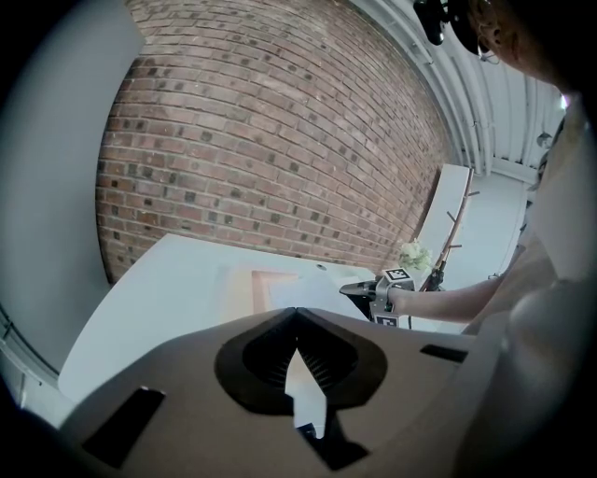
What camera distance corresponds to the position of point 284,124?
1.573 feet

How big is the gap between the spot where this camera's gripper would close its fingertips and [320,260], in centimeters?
74.1

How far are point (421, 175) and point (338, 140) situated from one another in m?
0.914

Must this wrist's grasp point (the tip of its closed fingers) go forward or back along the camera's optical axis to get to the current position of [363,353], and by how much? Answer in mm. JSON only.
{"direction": "back", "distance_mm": 61}

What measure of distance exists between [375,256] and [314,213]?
69.7cm

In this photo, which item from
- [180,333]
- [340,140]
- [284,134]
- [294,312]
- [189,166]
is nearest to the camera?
[294,312]

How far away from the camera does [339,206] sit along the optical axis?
0.727 m

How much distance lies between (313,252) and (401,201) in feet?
2.631

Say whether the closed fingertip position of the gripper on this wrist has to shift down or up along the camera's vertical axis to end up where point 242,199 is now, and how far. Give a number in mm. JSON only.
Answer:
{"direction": "up", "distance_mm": 216}

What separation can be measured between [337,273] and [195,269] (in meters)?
0.646

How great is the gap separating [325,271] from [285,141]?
62.3cm

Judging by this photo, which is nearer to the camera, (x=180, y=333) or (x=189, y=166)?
(x=180, y=333)

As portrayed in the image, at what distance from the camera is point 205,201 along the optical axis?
49.4 cm

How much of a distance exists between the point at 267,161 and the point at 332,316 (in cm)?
58.0

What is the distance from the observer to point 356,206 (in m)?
0.769

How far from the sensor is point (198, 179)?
453mm

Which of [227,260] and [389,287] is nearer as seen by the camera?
[389,287]

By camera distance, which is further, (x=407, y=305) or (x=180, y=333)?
(x=407, y=305)

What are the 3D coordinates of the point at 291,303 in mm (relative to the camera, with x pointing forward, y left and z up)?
(394, 12, -191)

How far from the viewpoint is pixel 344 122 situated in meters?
0.548

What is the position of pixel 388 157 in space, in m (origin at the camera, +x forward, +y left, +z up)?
(0.714, -0.577, 0.510)

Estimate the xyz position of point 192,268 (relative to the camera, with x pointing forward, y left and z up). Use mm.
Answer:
(384, 325, -93)

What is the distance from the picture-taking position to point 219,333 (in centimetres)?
6.3

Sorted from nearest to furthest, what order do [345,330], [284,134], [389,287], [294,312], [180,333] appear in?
[345,330] → [294,312] → [180,333] → [389,287] → [284,134]

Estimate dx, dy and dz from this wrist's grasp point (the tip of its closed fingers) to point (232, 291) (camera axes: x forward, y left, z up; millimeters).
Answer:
(187, 152, -67)

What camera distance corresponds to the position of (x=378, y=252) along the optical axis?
103.4 cm

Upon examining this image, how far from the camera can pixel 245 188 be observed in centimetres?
53.4
